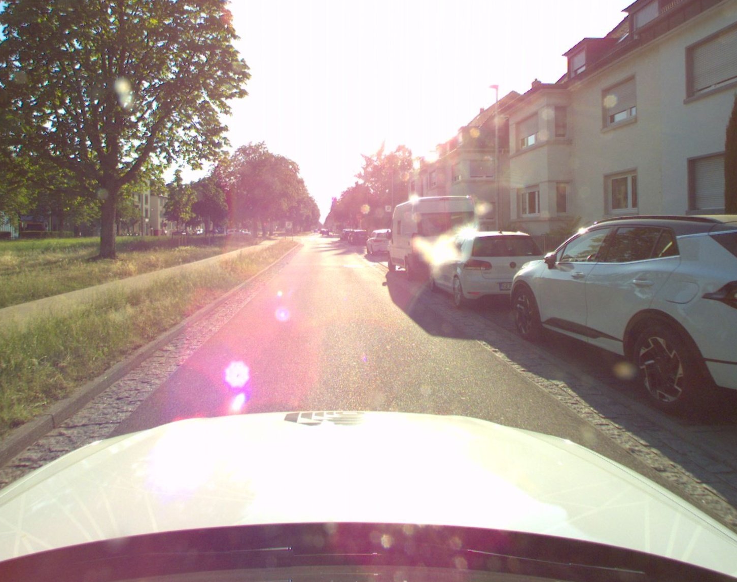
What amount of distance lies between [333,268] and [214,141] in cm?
645

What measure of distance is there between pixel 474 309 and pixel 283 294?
4.17m

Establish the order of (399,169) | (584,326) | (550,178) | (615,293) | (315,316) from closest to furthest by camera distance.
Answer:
(615,293)
(584,326)
(315,316)
(550,178)
(399,169)

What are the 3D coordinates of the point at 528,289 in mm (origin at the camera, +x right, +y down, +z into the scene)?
(2118, -52, 6991)

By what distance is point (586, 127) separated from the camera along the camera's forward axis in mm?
19201

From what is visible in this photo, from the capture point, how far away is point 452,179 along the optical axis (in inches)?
1519

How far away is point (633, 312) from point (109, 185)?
1758 centimetres

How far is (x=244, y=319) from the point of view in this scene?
27.0 feet

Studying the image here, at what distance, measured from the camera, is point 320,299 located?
10.3 meters

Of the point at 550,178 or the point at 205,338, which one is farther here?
the point at 550,178

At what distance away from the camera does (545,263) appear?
21.6 feet

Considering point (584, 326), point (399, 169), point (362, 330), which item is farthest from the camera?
point (399, 169)

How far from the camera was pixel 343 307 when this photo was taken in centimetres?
924

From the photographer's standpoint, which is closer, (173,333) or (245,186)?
(173,333)

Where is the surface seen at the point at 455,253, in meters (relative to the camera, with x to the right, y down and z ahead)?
(1.71, -0.79, 10.26)

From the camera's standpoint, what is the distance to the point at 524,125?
2269 cm

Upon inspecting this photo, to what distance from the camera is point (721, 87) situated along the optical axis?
12.8 metres

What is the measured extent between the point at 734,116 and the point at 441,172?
96.6ft

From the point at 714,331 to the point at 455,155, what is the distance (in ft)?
114

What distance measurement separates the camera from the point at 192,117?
17.0m

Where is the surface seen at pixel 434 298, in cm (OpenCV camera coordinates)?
(138, 11, 1104)

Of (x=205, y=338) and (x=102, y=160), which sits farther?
(x=102, y=160)

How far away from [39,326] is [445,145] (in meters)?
43.7
